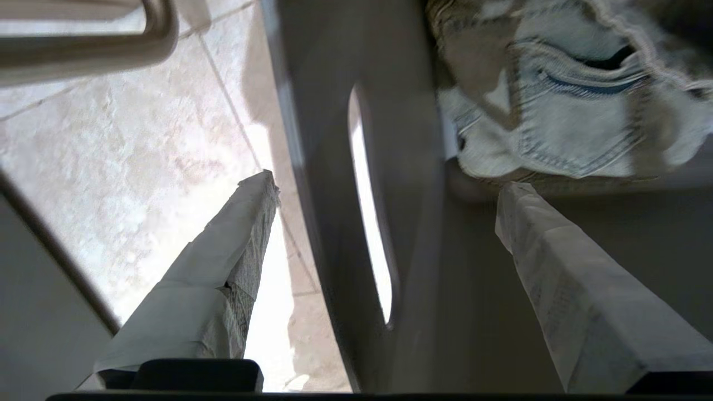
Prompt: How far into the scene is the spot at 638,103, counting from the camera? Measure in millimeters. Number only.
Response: 246

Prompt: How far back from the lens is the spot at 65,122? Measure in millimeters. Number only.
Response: 496

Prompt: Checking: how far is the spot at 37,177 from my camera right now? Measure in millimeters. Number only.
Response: 551

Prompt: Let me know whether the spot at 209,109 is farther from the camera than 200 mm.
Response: Yes.

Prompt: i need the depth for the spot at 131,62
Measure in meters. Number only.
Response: 0.290

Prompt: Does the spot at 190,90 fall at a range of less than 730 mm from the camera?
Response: Yes.

